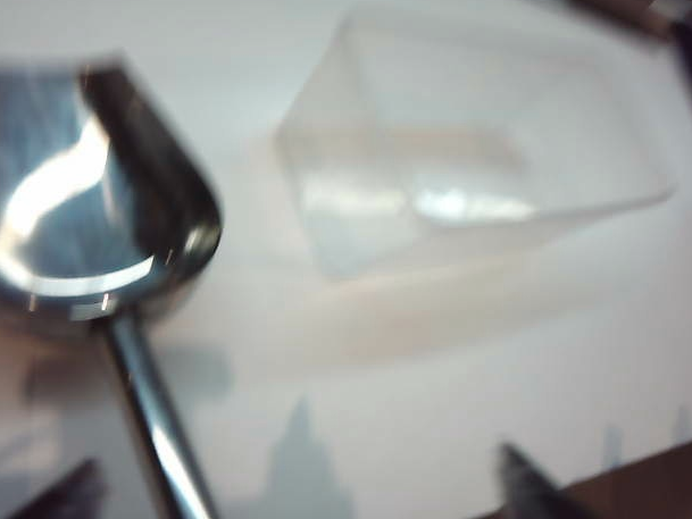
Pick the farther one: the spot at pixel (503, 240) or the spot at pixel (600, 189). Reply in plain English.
the spot at pixel (600, 189)
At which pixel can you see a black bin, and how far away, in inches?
I don't see a black bin.
